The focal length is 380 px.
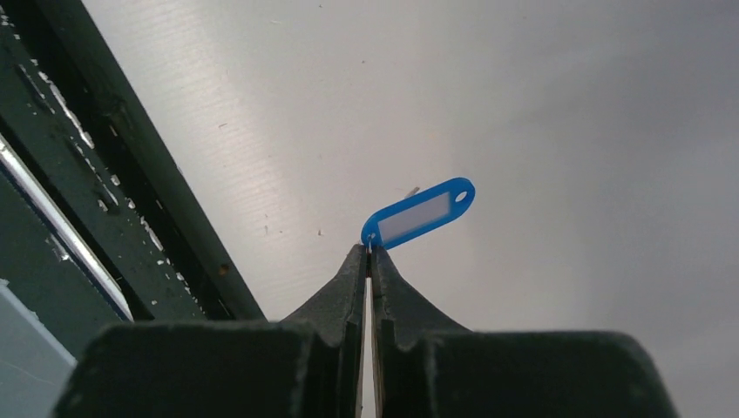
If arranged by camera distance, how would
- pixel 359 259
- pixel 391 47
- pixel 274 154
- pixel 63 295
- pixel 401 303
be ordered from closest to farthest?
1. pixel 401 303
2. pixel 359 259
3. pixel 391 47
4. pixel 274 154
5. pixel 63 295

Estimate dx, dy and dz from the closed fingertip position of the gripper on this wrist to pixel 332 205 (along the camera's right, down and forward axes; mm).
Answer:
(-26, -19, 110)

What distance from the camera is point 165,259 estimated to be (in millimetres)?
269

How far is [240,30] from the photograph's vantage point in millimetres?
211

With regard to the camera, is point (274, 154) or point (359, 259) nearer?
point (359, 259)

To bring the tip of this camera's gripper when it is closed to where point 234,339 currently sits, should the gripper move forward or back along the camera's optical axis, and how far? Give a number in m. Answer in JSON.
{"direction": "back", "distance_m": 0.116}

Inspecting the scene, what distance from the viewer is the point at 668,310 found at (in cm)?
31.6

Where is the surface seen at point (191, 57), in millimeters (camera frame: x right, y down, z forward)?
(-105, -88, 215)

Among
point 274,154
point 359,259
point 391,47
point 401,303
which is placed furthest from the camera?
point 274,154

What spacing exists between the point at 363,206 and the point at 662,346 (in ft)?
1.00

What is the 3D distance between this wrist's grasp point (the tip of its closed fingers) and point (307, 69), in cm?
12.8

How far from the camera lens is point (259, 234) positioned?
0.27 metres

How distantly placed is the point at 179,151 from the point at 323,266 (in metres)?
0.12

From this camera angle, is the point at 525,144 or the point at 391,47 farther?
the point at 525,144

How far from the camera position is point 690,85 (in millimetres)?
236

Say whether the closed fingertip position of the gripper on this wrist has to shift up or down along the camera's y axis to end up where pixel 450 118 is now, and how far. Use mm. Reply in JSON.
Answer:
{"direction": "up", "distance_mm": 74}

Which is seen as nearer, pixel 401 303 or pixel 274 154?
pixel 401 303

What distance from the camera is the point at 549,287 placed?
0.30m

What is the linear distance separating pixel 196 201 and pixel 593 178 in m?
0.28

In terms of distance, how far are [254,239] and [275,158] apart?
6.4 centimetres

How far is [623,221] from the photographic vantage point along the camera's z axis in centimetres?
27.6

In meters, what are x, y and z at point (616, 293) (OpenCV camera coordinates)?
(0.200, 0.069, 0.305)

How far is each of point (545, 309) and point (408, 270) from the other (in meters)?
0.12

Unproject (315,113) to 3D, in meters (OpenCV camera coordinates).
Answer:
(-0.036, -0.059, 0.232)

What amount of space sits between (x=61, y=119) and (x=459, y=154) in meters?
0.25

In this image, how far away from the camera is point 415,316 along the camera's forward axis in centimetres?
7.9

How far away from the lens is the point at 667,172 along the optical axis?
26.1 cm
